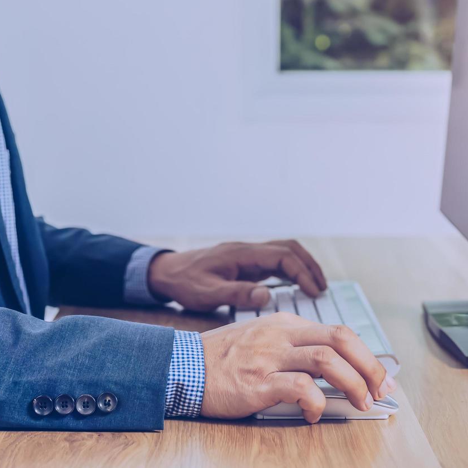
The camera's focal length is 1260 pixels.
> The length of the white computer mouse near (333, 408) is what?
Around 9.9 centimetres, longest side.
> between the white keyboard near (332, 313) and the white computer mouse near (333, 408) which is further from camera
The white keyboard, it's more distant.
